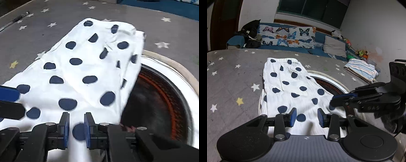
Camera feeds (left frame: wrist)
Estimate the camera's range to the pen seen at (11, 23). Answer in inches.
18.9 in
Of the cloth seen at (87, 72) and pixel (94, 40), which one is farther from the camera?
pixel (94, 40)
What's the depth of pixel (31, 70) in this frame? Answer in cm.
26.6 cm
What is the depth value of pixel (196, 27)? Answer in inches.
13.2 in
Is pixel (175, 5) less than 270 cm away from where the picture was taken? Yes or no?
yes
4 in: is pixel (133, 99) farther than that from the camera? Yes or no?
yes
